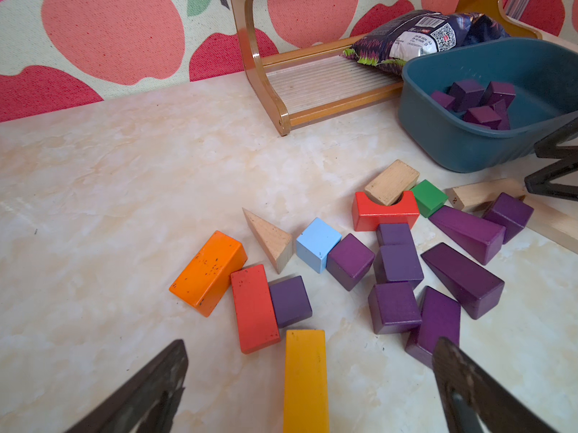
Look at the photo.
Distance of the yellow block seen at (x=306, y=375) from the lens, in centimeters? 16.8 centimeters from the camera.
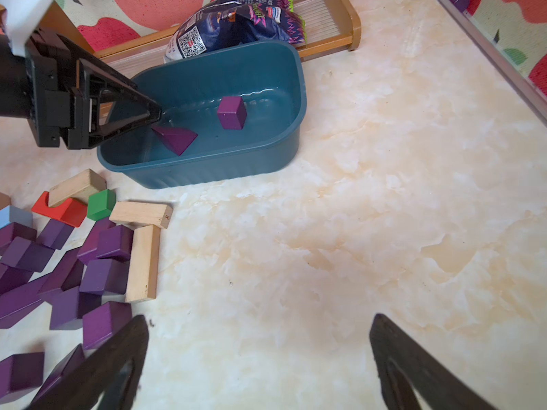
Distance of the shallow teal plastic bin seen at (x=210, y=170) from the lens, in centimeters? 25.5 centimeters from the camera.
